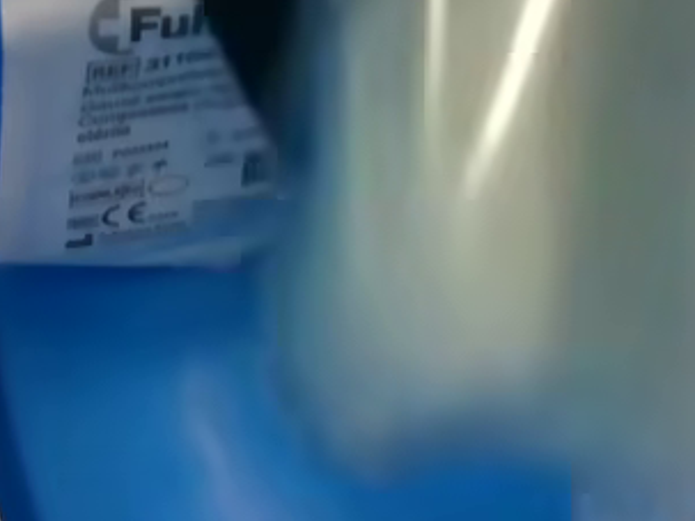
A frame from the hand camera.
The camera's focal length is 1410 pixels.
Please report the distance between the lens and point 232,405. Report lengths in millimetres. Digits only.
253

Say the depth of point 53,47. Report lengths in millimetres. Digits only.
202

What depth would a depth sensor at the camera report for point 120,131? Report lengths in millimetres. Digits only.
222

